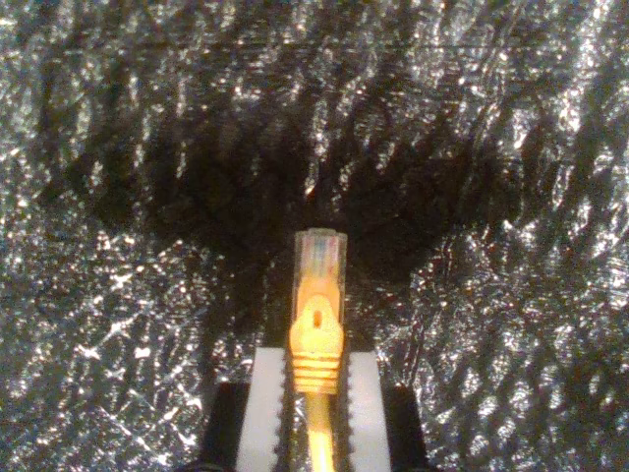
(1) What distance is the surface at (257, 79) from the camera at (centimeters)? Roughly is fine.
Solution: about 12 cm
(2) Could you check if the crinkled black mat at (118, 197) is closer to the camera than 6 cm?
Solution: no
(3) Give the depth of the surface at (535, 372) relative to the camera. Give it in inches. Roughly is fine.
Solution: about 6 in
